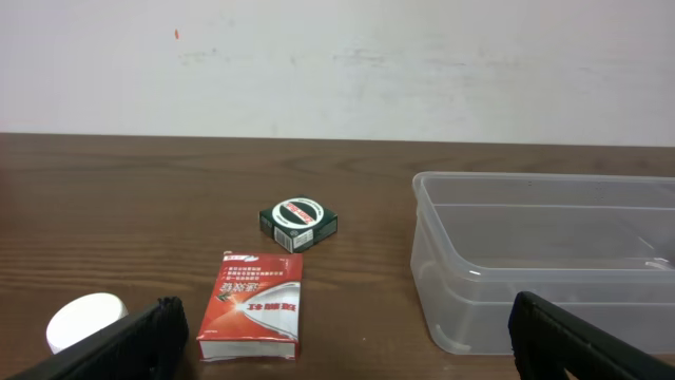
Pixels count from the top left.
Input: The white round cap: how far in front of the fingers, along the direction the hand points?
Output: Approximately 0.052 m.
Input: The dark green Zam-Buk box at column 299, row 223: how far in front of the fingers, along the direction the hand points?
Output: Approximately 0.239 m.
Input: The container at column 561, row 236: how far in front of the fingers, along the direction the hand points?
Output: Approximately 0.221 m.
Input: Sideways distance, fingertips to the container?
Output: Right by 0.225 m.
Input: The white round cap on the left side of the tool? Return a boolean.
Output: True
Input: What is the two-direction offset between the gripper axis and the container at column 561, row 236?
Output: Right by 0.225 m / down by 0.122 m.
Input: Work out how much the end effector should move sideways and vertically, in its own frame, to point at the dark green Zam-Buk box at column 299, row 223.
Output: Left by 0.044 m / down by 0.117 m.
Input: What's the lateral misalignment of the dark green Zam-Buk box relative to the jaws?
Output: Left by 0.044 m.
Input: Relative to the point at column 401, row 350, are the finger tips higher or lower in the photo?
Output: Higher.
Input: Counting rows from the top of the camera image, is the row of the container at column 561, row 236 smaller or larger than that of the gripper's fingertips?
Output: Smaller.
